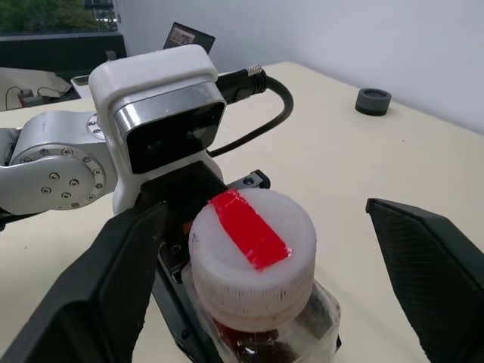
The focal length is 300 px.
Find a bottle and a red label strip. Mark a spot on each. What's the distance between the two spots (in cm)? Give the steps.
Bottle: at (262, 313), depth ≈ 8.9 cm
Red label strip: at (262, 247), depth ≈ 9.1 cm
Gap in the image plane ≈ 1.9 cm
Depth gap = 9.1 - 8.9 = 0.2 cm
Distance = sqrt(gap in the image plane^2 + depth gap^2) = sqrt(1.9^2 + 0.2^2) = 1.9 cm
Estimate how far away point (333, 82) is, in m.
0.763
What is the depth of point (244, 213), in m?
0.100
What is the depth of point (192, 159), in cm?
15.7
